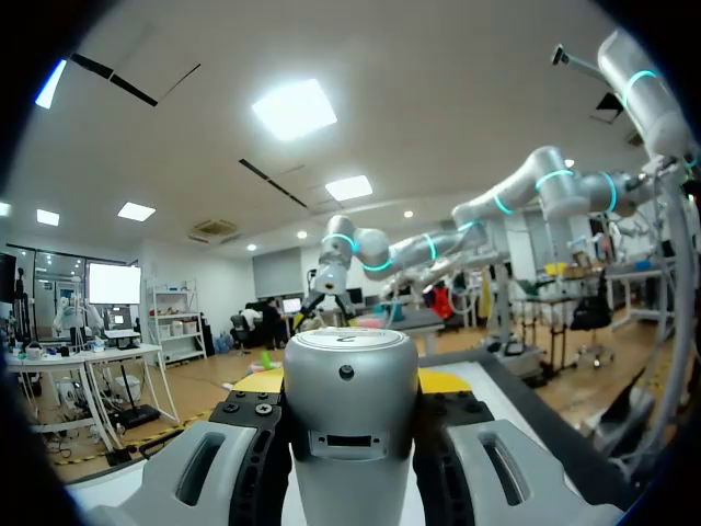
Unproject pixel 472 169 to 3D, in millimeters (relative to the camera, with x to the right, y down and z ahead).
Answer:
(1781, -1547, 2977)

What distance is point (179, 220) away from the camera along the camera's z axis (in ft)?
10.183

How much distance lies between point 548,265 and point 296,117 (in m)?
4.905

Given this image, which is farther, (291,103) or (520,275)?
(520,275)

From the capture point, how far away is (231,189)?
2723 mm

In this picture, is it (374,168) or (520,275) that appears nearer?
(374,168)

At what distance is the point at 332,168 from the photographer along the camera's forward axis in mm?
2780

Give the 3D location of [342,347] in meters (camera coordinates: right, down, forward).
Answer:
(-0.004, 0.025, 0.072)

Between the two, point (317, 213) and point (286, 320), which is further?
point (286, 320)

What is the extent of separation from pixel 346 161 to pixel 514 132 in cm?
221.6

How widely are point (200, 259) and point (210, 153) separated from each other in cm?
341.1

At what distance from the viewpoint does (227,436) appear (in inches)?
1.84

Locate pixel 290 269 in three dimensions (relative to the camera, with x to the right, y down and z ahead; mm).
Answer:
(-1540, -41, 5370)

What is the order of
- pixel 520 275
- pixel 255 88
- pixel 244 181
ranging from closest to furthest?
pixel 255 88 → pixel 244 181 → pixel 520 275

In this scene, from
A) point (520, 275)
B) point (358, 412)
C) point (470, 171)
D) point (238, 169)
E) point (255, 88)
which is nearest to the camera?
point (358, 412)

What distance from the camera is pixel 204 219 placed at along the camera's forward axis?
335.3 cm

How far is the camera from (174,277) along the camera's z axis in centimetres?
379.4

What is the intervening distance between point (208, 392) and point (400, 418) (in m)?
3.095

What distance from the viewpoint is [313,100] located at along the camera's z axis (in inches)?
59.39

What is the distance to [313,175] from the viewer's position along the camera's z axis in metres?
2.879

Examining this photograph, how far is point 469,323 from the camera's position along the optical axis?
447.5 centimetres

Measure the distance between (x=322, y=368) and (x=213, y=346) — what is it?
17.991 feet

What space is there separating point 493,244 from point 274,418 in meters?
2.371
